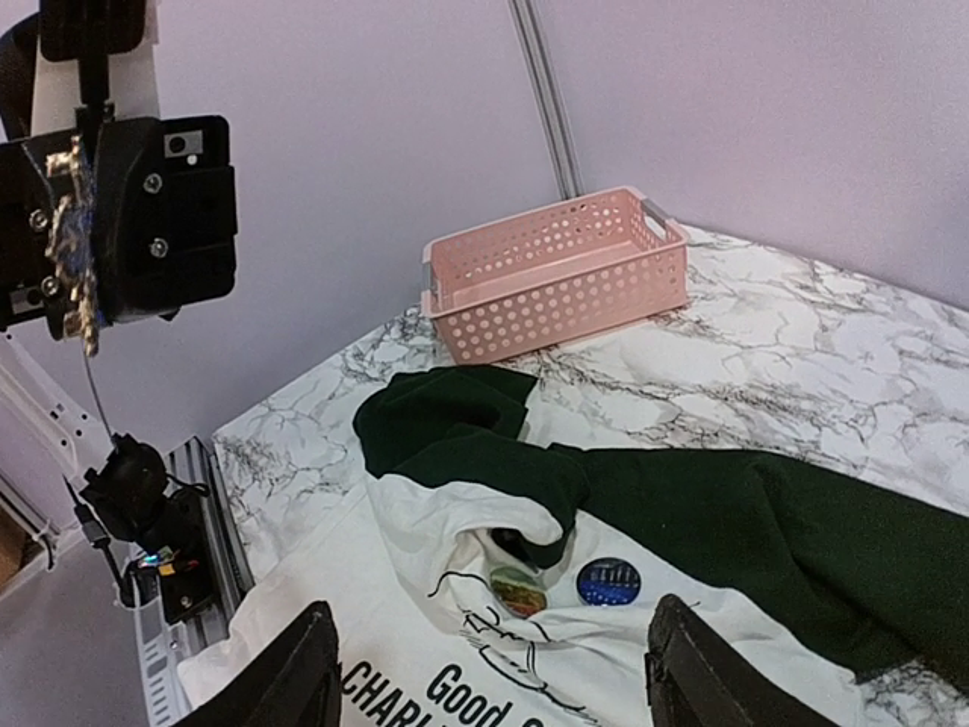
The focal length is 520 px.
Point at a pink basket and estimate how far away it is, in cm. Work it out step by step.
Location: (526, 303)
Edge pixels: (423, 311), (688, 236)
Size in the image = sqrt((688 - 423)^2 + (311 - 236)^2) = 275 px
True size: about 28.9 cm
Depth = focal length * true size / size in the image = 520 * 28.9 / 275 = 54.6 cm
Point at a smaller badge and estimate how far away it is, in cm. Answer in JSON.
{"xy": [607, 582], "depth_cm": 32.1}
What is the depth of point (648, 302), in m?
0.539
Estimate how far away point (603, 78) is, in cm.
66.8
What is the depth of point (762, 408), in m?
0.404
